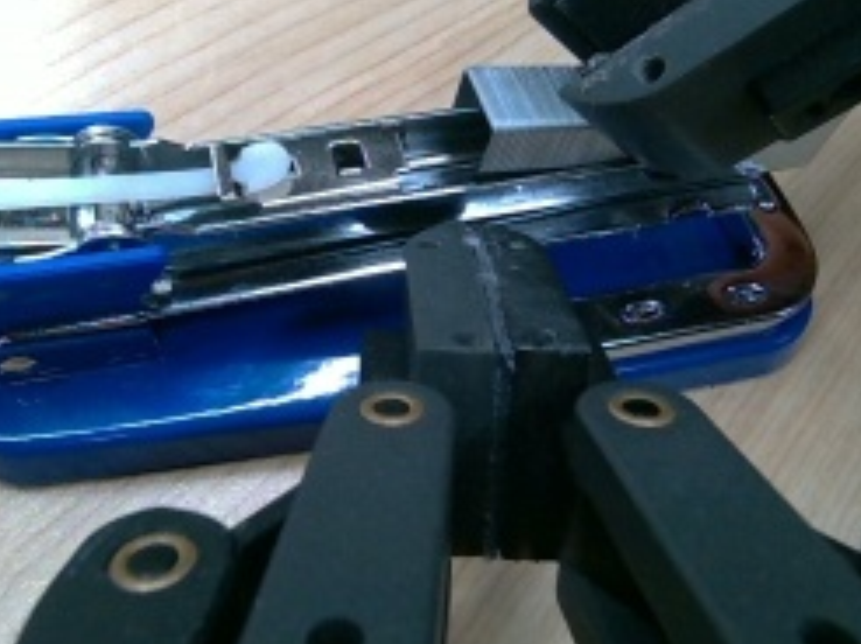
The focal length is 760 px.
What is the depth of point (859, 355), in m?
0.132
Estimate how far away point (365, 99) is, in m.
0.155
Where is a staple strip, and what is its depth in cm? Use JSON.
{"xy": [523, 106], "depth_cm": 10.1}
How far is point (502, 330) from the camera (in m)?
0.066
